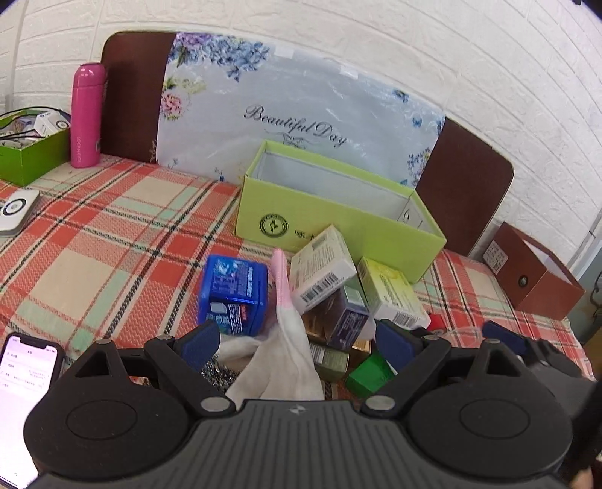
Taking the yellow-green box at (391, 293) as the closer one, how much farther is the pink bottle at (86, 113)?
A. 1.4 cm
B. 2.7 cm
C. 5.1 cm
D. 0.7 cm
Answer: C.
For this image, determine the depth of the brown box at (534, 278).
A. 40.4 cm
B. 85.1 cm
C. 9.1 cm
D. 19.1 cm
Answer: A.
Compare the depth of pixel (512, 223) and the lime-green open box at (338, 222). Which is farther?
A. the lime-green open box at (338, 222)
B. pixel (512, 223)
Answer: B.
